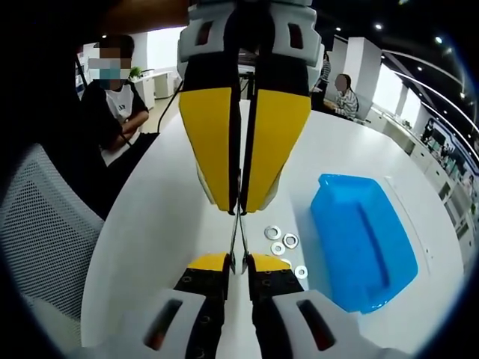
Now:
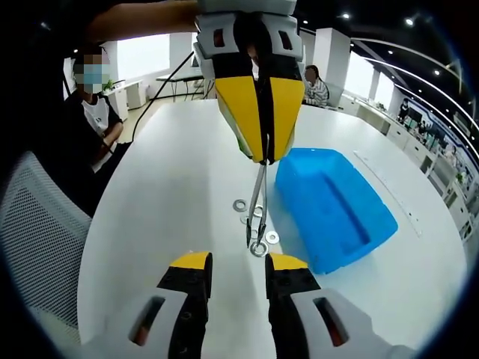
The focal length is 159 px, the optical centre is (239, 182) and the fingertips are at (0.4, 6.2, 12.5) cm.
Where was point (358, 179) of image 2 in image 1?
[391, 214]
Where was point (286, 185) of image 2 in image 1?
[321, 213]
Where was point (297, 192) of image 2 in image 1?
[331, 223]
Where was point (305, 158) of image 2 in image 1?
[344, 186]
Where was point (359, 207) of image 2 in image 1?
[387, 246]
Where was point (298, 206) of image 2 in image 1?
[330, 239]
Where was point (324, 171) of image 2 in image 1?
[360, 202]
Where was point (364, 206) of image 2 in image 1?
[392, 247]
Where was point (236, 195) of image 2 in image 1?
[268, 220]
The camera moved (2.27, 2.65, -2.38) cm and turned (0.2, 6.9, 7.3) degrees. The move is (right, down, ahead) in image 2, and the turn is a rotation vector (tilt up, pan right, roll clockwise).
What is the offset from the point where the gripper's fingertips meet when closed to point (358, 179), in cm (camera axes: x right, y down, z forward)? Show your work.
In image 1: (391, 214)
Lens distortion: too large to triangulate
Depth by eye ≈ 18.8 cm
Right of the camera ≈ 17.6 cm
Down from the camera ≈ -0.6 cm
Offset = (right, down, depth) - fingertips = (17.6, -0.6, 18.8) - (0.4, 6.2, 12.5) = (17.2, -6.8, 6.3) cm
If I closed now, would that point be between the fingertips? no
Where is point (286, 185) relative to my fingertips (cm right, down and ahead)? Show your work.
In image 1: (321, 213)
Lens distortion: too large to triangulate
Depth by eye ≈ 20.0 cm
Right of the camera = (x - centre x) × depth / focal length = (286 - 239) × 20.0 / 159 = 5.9 cm
Down from the camera = (y - centre y) × depth / focal length = (185 - 182) × 20.0 / 159 = 0.4 cm
Offset = (right, down, depth) - fingertips = (5.9, 0.4, 20.0) - (0.4, 6.2, 12.5) = (5.5, -5.8, 7.5) cm
If I closed now, would that point be between the fingertips? no
